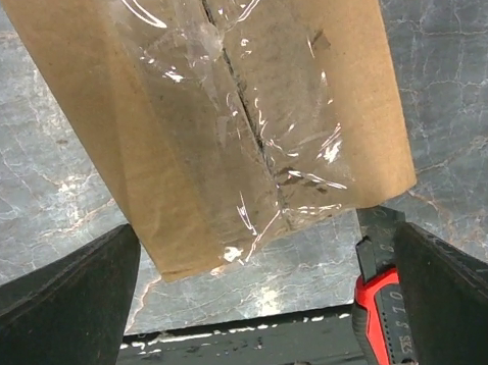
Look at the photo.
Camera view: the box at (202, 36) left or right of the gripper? left
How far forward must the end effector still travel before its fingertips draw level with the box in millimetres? 22 mm ahead.
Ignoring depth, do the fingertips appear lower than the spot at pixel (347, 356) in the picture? No.
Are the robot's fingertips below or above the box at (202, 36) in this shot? In the shot, the robot's fingertips are below the box at (202, 36).
